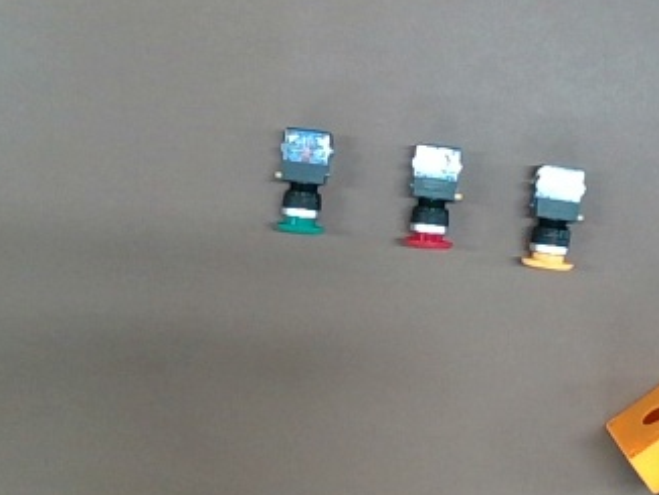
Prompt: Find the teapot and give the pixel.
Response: not visible

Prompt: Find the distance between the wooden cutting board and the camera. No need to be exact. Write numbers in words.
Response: no wooden cutting board in this image

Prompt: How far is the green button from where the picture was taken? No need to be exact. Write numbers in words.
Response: fifty-eight centimetres

